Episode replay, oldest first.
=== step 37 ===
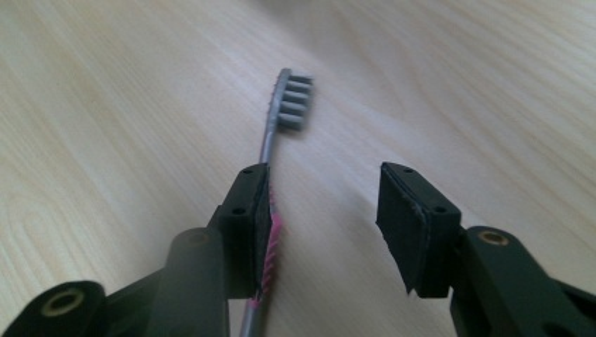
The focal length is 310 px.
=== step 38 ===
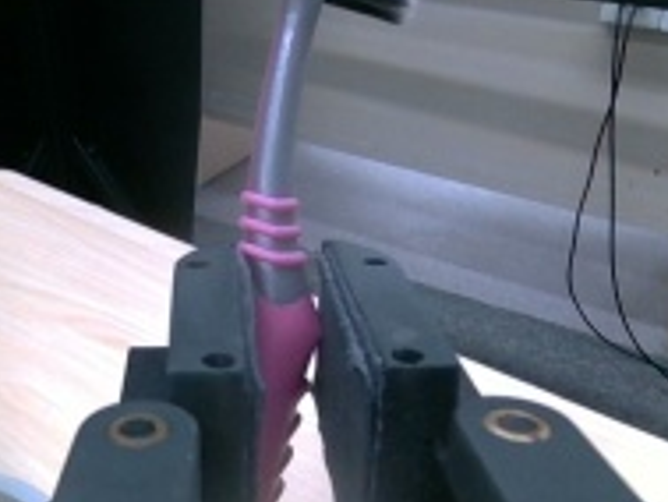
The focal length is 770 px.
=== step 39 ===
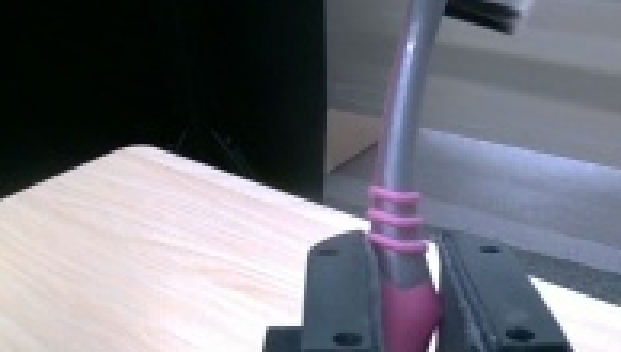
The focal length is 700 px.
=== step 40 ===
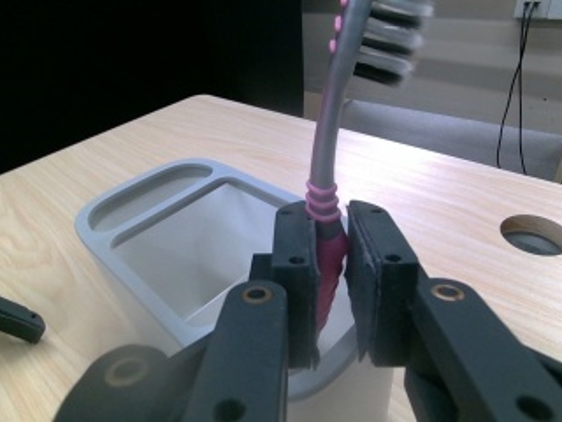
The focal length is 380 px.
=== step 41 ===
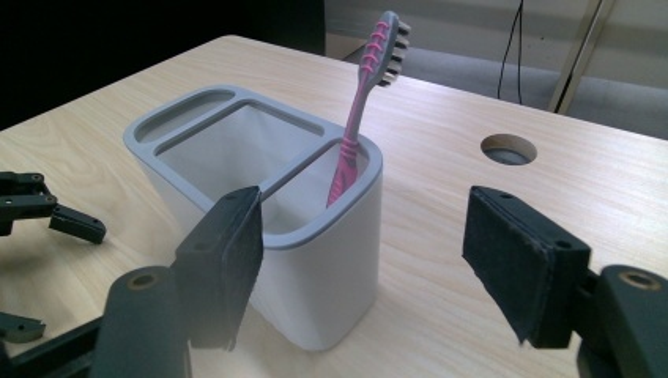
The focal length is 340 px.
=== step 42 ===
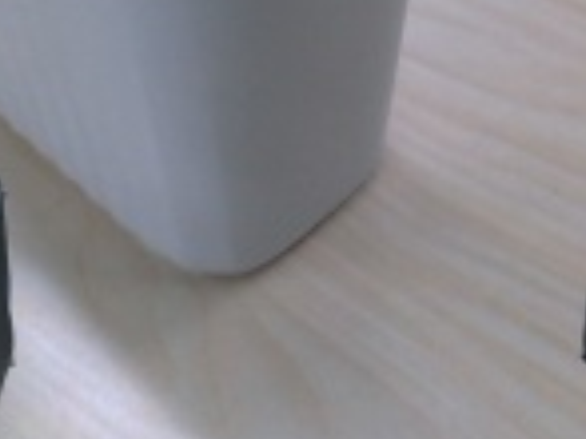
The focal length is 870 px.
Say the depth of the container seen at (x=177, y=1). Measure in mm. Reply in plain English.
The z-distance from the camera to the container seen at (x=177, y=1) is 134 millimeters.
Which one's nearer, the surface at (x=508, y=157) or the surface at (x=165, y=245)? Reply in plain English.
Between the surface at (x=508, y=157) and the surface at (x=165, y=245), the one that comes first in depth is the surface at (x=165, y=245).
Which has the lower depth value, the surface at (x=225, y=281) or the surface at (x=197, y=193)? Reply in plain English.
Checking the surface at (x=225, y=281) against the surface at (x=197, y=193), the one with less depth is the surface at (x=197, y=193).
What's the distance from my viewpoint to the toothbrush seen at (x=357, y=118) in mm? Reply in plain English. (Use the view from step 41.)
The range from the camera to the toothbrush seen at (x=357, y=118) is 159 millimeters.
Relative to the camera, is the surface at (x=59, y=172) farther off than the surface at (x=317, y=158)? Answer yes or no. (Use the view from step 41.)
yes
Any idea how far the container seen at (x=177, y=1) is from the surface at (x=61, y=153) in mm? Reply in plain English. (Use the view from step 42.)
The estimated distance from the surface at (x=61, y=153) to the container seen at (x=177, y=1) is 88 millimeters.
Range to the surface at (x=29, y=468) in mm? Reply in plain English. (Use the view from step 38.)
The z-distance from the camera to the surface at (x=29, y=468) is 359 millimeters.
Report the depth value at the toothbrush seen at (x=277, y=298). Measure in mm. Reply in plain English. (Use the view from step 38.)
Looking through the camera, the toothbrush seen at (x=277, y=298) is about 103 millimeters away.
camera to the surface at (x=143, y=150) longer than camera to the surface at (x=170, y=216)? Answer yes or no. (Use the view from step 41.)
no
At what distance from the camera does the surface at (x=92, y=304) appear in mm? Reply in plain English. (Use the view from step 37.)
The estimated depth of the surface at (x=92, y=304) from the camera is 52 millimeters.
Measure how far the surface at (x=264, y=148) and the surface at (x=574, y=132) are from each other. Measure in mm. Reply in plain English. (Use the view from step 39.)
The distance of the surface at (x=264, y=148) from the surface at (x=574, y=132) is about 677 millimeters.
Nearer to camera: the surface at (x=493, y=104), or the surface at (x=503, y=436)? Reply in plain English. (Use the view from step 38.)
Between the surface at (x=493, y=104) and the surface at (x=503, y=436), the one closer to the camera is the surface at (x=503, y=436).
